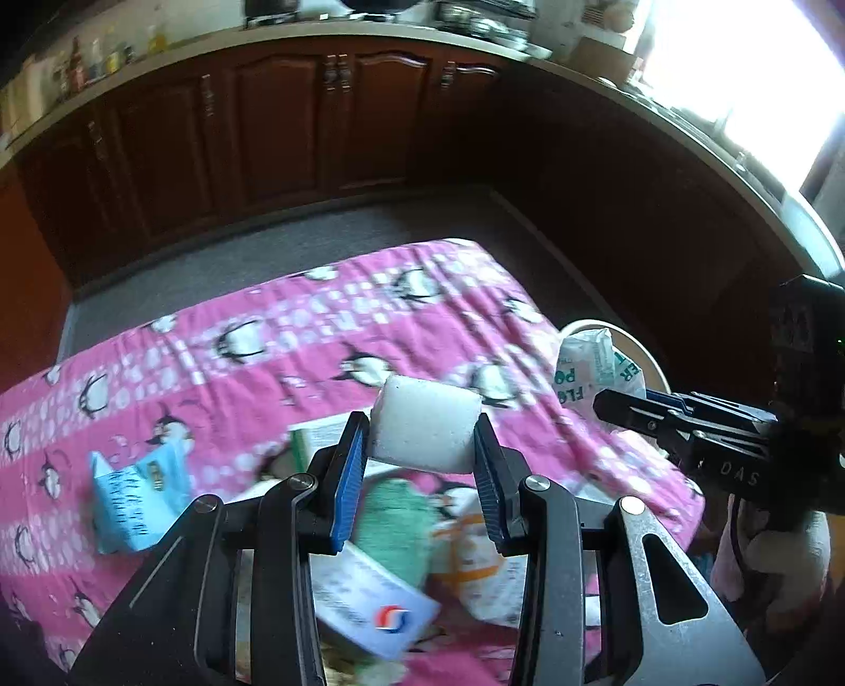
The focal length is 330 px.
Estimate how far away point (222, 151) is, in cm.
79.8
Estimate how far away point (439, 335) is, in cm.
32.3
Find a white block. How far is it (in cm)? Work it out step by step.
Position in the image: (421, 422)
Edge pixels: (371, 415), (472, 434)
Size in pixels = sqrt((472 - 371)^2 + (434 - 415)^2) = 103 px
Physical size: about 3.6 cm
Depth = focal length * physical size / size in pixels = 330 * 3.6 / 103 = 11.5 cm
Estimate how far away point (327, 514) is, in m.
0.067
